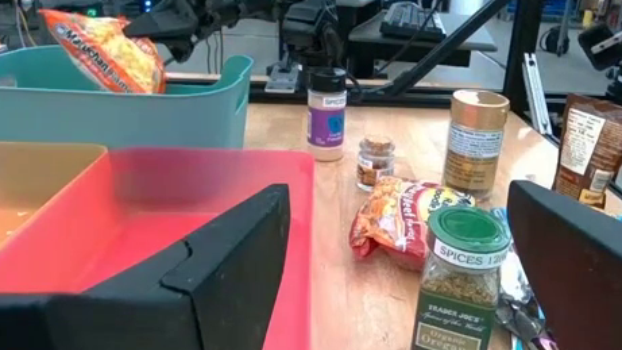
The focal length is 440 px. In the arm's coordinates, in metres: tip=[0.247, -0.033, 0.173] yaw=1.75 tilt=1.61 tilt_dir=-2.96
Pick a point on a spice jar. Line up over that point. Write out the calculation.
Spice jar: at (459, 276)
Going straight down, the gripper lands: below the picture
Error right in the picture ≈ 0.048 m
Error up in the picture ≈ 0.090 m
Picture right, in the arm's axes = (cos(yaw), sin(yaw)) = (cos(1.75), sin(1.75)) = (-0.178, 0.984)
Picture up, in the arm's axes = (-sin(yaw), cos(yaw)) = (-0.984, -0.178)
Move = error right × picture right + error up × picture up = 0.048 × (-0.178, 0.984) + 0.090 × (-0.984, -0.178) = (-0.097, 0.031) m
New position = tip + move = (0.247, -0.033) + (-0.097, 0.031) = (0.150, -0.002) m
Distance to move = √((-0.097)² + 0.031²) = 0.102 m
Lined up before moving (within 0.02 m)? 0.102 ≥ 0.02, so no
